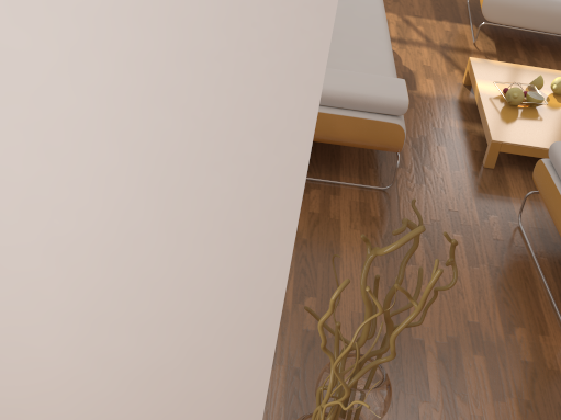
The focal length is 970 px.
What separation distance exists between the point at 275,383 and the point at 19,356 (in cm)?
123

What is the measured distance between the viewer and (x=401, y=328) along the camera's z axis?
7.05ft

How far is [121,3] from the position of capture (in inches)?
67.4

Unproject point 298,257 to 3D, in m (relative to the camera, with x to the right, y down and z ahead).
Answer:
(0.07, 0.19, 3.86)

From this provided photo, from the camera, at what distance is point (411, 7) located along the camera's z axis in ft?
21.3

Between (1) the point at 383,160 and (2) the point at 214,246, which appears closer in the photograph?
(2) the point at 214,246

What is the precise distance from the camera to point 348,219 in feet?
13.6

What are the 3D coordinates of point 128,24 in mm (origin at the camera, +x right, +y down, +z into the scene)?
(-267, -327, 1732)

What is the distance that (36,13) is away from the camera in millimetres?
1730

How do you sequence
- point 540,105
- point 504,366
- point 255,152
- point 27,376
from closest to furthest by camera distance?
point 255,152 → point 27,376 → point 504,366 → point 540,105

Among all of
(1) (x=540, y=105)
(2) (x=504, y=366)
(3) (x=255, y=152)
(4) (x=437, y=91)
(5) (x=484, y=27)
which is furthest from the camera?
(5) (x=484, y=27)

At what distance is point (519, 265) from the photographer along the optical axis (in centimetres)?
403

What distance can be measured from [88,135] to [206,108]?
24 cm

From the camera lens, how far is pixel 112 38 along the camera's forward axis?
5.74 feet

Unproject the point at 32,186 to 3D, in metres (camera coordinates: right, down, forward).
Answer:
(-0.49, -0.05, 1.92)

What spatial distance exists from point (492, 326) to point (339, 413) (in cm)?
151

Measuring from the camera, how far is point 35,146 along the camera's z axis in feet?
6.14

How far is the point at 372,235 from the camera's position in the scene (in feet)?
13.4

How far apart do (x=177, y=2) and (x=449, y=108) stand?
3709 millimetres

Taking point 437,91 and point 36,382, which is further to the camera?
point 437,91

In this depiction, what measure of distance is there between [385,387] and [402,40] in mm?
3836

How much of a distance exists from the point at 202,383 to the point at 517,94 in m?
3.23

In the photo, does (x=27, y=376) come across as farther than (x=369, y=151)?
No
